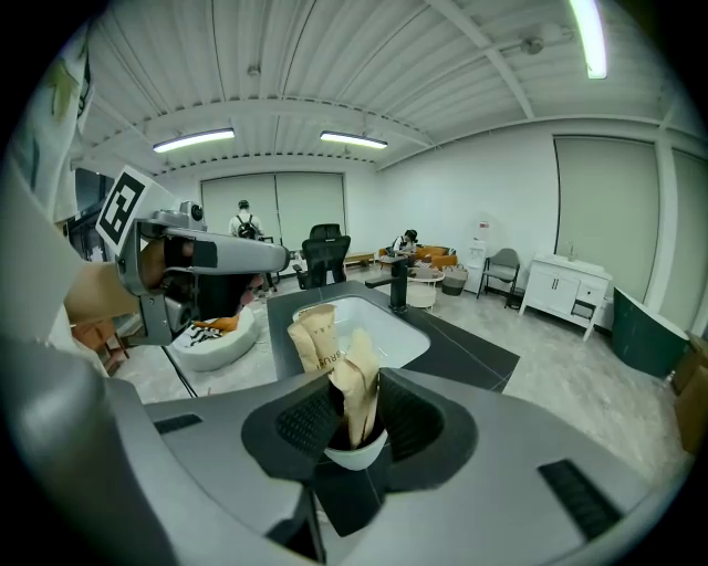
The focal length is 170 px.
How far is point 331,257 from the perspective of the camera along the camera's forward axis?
193.7 cm

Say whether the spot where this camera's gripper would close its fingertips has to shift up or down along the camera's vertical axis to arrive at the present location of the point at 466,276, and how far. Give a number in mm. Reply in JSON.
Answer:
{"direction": "up", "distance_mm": 194}

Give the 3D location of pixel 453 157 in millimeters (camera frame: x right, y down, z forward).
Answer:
(1996, -2627, 2659)

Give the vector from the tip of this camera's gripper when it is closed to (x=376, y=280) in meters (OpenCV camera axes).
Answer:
(0.073, -0.069, 0.420)

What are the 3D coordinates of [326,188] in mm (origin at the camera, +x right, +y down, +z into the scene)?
(-811, -2731, 4303)

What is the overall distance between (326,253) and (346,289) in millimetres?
1110

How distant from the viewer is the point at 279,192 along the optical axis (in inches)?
151.74

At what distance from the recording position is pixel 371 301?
0.714m

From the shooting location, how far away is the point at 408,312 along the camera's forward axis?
1.912 feet

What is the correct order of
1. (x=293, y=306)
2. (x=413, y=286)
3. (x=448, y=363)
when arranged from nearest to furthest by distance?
(x=448, y=363), (x=293, y=306), (x=413, y=286)

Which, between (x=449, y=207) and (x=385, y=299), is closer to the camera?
(x=385, y=299)

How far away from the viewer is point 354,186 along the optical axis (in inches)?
175.75

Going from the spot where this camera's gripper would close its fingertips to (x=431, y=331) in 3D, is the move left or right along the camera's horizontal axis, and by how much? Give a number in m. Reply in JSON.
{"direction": "right", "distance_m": 0.237}

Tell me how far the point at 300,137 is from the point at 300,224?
217.4 centimetres

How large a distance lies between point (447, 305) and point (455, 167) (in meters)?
2.804

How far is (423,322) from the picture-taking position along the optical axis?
20.56 inches

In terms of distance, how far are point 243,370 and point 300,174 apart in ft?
15.159

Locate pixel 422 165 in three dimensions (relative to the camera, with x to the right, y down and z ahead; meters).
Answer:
(1.583, -2.871, 3.349)

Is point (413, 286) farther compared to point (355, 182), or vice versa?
point (355, 182)

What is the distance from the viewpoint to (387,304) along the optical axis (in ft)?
2.197

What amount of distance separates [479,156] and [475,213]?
1.114 m

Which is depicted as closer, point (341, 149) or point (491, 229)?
point (491, 229)

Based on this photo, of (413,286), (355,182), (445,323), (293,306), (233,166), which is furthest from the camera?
(355,182)

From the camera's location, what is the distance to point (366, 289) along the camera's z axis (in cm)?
86.5

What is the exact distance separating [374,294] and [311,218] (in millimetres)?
4292

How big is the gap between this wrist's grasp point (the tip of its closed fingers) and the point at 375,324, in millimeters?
512

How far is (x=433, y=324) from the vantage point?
0.506 m
